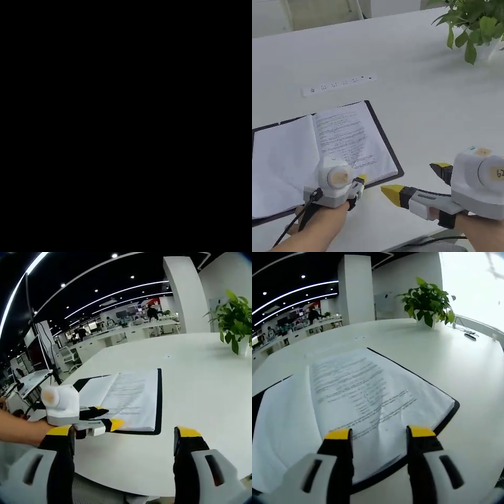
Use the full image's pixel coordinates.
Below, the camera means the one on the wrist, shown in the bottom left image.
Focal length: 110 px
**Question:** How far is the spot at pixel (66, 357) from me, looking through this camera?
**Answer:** The spot at pixel (66, 357) appears at a camera distance of 304.1cm.

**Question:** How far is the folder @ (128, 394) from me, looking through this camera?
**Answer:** The folder @ (128, 394) appears at a camera distance of 36.8cm.

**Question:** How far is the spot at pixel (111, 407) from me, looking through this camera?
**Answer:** The spot at pixel (111, 407) appears at a camera distance of 33.7cm.

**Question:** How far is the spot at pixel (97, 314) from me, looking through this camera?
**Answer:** The spot at pixel (97, 314) appears at a camera distance of 544.0cm.

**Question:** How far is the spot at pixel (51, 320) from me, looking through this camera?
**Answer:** The spot at pixel (51, 320) appears at a camera distance of 392.9cm.

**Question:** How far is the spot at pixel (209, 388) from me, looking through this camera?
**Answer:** The spot at pixel (209, 388) appears at a camera distance of 28.7cm.

